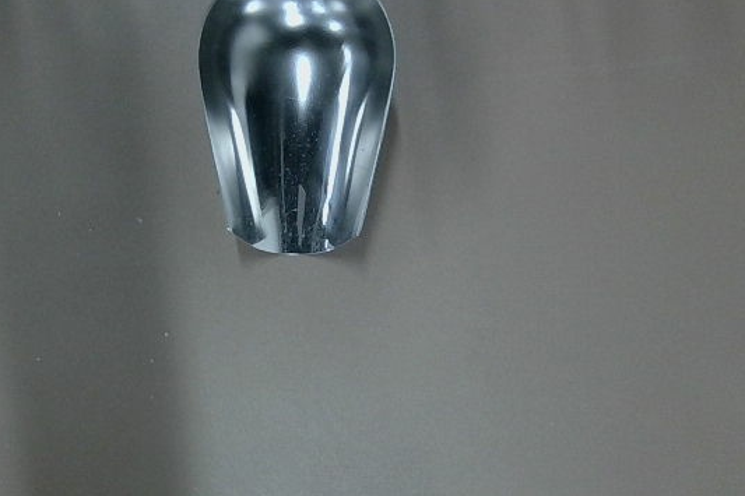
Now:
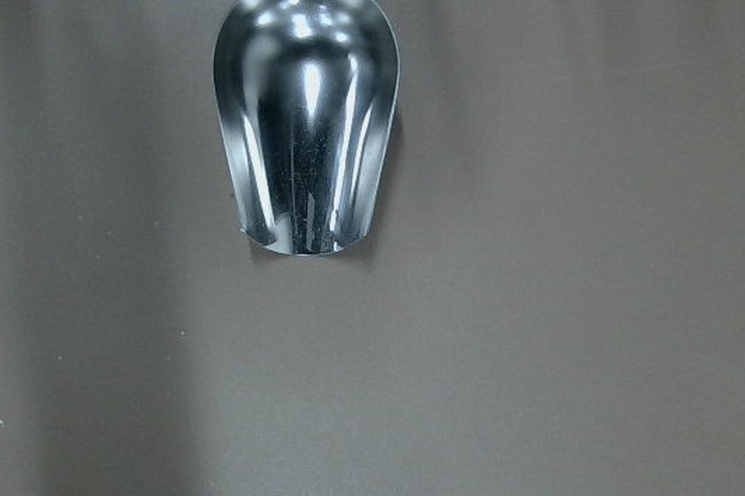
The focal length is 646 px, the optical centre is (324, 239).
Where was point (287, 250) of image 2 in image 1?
[276, 249]
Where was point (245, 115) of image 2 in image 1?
[232, 107]
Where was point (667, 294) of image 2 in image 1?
[668, 296]
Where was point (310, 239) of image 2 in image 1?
[301, 237]
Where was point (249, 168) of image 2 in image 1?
[236, 162]
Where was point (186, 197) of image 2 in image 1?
[171, 192]
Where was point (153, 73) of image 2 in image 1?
[136, 61]
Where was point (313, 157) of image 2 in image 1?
[304, 151]
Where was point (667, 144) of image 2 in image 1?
[671, 141]
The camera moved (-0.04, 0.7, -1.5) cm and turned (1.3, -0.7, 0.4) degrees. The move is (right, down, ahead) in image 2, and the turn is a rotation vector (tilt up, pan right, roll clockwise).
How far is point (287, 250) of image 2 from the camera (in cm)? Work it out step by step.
Match in image 1: (276, 249)
Lens distortion: small
With the camera's turn undone = (276, 249) rotated by (-1.3, 0.7, -0.4) degrees = (284, 264)
Shift in y = 264 − 250 = 14 px
Pixels from centre = 264 − 239 = 25 px
Depth = (focal length × move down − pixels from centre × move ahead) ÷ shift = (646 × 0.7 − 25 × (-1.5)) ÷ 14 = (452.2 − (-37.5)) ÷ 14 = 489.7 ÷ 14 = 35.0 cm
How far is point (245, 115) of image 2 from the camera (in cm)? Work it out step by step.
Match in image 1: (232, 107)
Lens distortion: small
With the camera's turn undone = (232, 107) rotated by (-1.3, 0.7, -0.4) degrees = (240, 123)
Shift in y = 123 − 115 = 8 px, too small to triangulate
Estimated depth ≈ 33.4 cm
